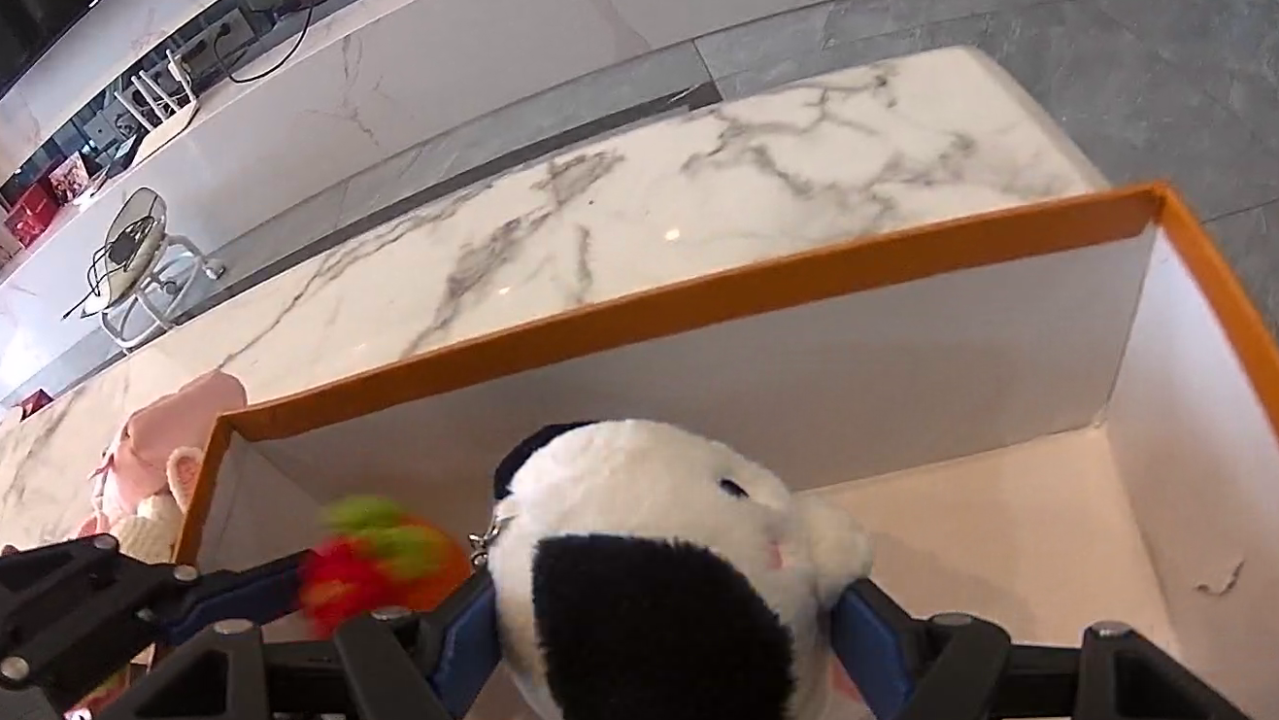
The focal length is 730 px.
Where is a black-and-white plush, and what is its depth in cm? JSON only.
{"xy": [668, 585], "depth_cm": 10.5}
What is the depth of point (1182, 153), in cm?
83.6
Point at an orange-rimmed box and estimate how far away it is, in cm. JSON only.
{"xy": [1062, 423], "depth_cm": 23.4}
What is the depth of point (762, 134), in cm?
39.7
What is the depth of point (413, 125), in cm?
136.4
